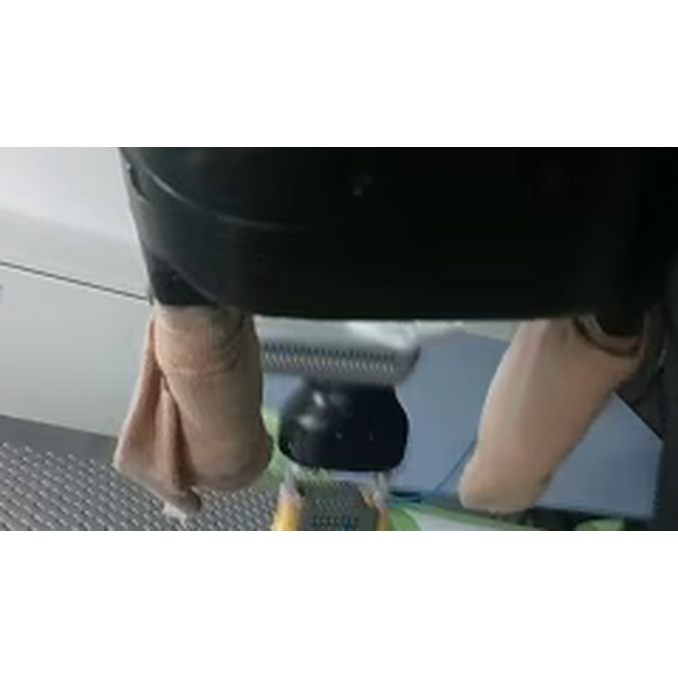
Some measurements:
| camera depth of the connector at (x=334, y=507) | 471mm. |
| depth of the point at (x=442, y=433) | 1131mm. |
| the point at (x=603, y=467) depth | 1170mm. |
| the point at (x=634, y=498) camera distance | 1108mm. |
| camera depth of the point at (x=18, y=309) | 1266mm. |
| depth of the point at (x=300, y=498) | 465mm. |
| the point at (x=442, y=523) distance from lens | 960mm. |
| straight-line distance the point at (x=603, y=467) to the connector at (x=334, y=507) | 792mm. |
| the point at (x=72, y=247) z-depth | 1322mm. |
